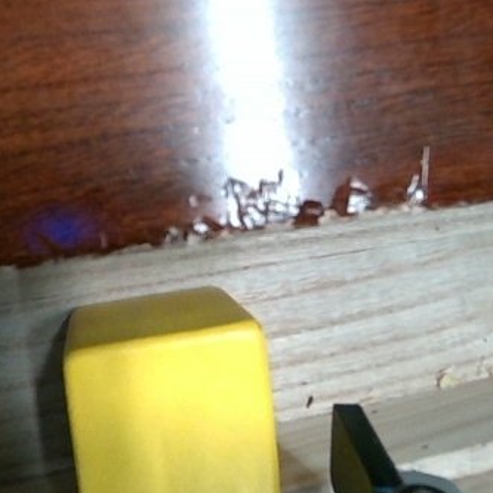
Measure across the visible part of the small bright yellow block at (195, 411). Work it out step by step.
True size ~ 5.0 cm
Endpoints: (72, 427), (272, 401)
Size in pixels = sqrt((272 - 72)**2 + (427 - 401)**2) = 202 px
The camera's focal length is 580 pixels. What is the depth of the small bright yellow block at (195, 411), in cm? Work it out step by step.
Distance = focal length * true size / size in pixels = 580 * 5.0 / 202 = 14.4 cm
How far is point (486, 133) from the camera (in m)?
0.111
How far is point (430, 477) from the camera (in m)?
0.171
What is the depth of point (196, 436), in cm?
14.3
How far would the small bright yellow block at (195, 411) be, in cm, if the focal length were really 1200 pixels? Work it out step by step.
Distance = focal length * true size / size in pixels = 1200 * 5.0 / 202 = 29.7 cm
